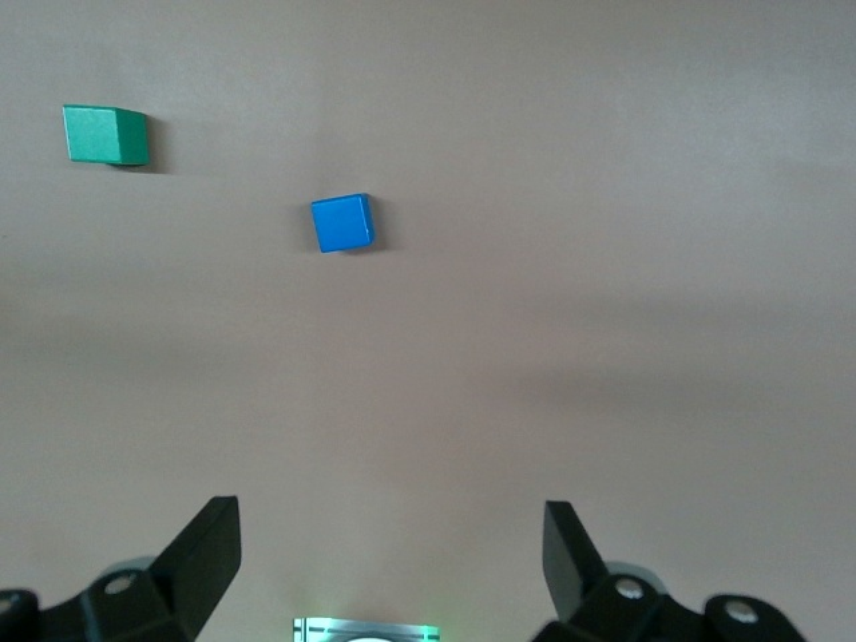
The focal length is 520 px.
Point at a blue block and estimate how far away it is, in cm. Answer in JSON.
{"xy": [343, 217], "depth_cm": 49.1}
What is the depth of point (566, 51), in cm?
49.8
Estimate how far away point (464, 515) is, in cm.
63.6
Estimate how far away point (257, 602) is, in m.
0.672
